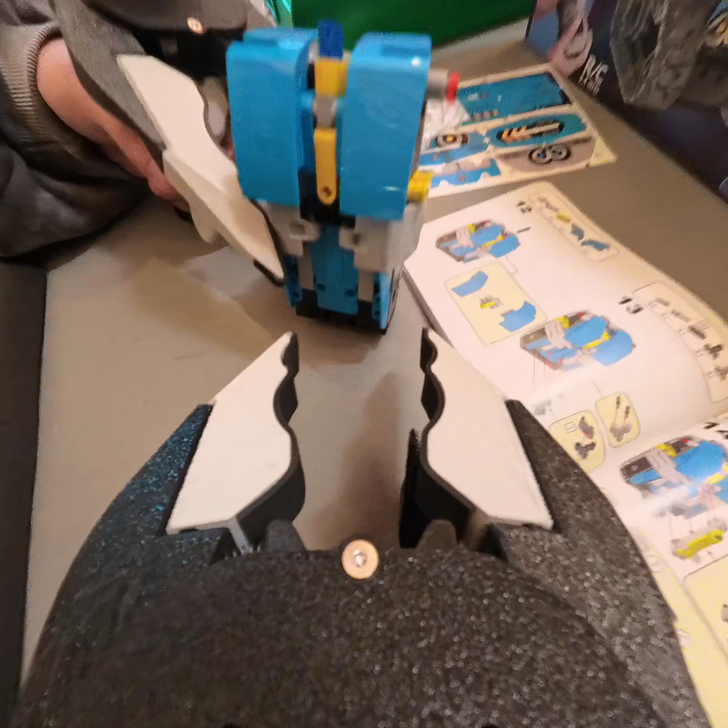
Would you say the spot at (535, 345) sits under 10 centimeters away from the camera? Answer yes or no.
No
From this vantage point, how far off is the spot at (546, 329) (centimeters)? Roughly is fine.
17 centimeters
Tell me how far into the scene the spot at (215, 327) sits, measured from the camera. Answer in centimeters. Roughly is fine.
20 centimeters
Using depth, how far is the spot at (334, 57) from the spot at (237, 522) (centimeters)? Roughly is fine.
13 centimeters
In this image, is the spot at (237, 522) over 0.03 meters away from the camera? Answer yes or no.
Yes
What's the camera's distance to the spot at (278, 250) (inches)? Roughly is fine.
6 inches
